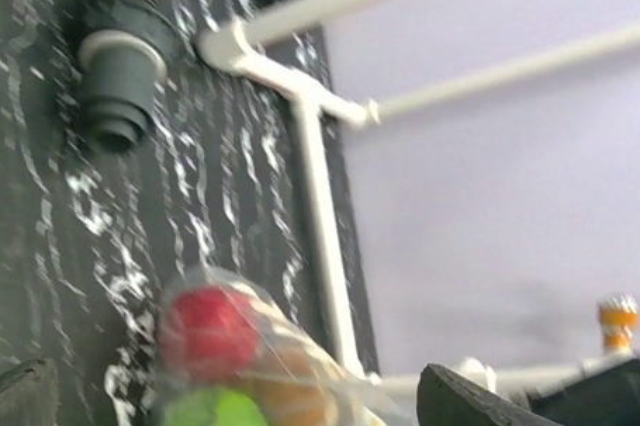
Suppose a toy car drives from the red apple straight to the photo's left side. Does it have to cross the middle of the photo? no
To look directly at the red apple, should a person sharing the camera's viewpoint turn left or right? left
